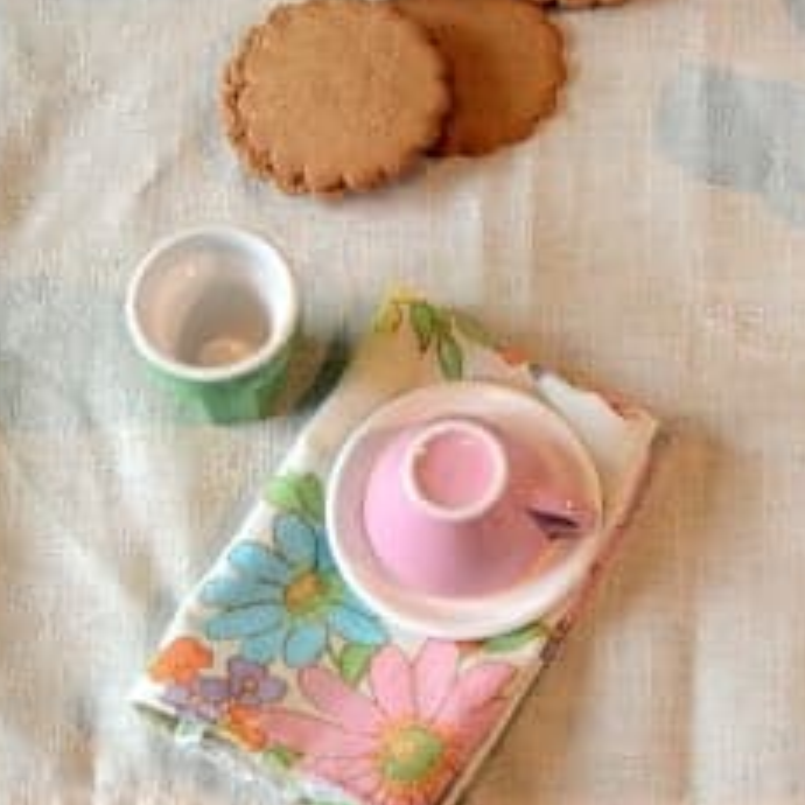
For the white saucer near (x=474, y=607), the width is 75 mm.
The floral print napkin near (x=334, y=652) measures 89 mm across.
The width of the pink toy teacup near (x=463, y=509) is 61 mm.
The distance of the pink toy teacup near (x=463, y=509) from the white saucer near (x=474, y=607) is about 37 mm.
